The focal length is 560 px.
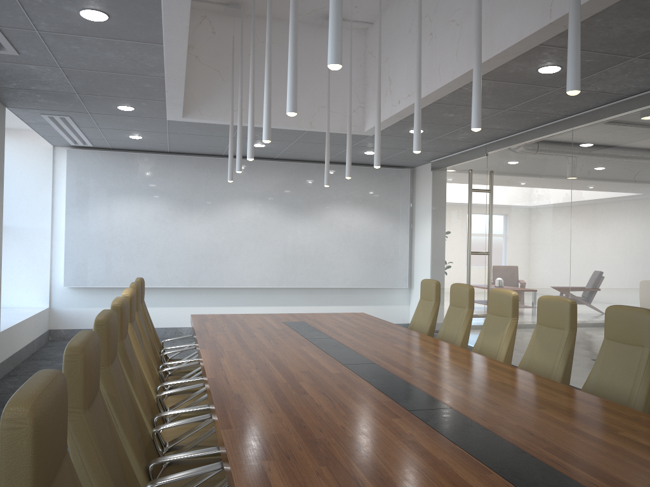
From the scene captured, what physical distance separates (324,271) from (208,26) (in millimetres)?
5232

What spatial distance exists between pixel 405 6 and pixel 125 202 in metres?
6.13

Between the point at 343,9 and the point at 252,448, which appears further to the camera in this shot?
the point at 343,9

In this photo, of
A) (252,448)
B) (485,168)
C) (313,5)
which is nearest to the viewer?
(252,448)

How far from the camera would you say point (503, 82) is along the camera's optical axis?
5766 millimetres

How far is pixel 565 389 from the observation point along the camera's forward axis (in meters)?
3.61

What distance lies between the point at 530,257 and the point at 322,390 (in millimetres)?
5372

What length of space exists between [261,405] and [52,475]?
5.59ft

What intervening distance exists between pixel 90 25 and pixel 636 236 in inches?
226

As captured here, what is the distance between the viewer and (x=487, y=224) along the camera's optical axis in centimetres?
900

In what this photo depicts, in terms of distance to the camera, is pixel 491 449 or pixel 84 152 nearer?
pixel 491 449

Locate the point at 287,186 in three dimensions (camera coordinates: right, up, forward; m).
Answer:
(-0.74, 1.13, 11.05)

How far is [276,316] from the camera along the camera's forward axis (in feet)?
23.4

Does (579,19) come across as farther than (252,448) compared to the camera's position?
Yes

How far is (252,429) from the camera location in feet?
8.85

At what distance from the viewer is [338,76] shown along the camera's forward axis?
26.9 feet

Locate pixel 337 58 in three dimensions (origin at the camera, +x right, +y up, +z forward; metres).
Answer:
(0.06, 0.87, 2.64)

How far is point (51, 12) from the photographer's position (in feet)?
13.9

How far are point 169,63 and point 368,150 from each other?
16.8 ft

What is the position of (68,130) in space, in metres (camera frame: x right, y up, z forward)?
(-3.92, 1.73, 8.62)

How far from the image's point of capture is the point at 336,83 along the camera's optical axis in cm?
820

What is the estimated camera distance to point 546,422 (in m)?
2.92

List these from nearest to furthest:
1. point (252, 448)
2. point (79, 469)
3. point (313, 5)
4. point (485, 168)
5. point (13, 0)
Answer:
1. point (79, 469)
2. point (252, 448)
3. point (13, 0)
4. point (313, 5)
5. point (485, 168)
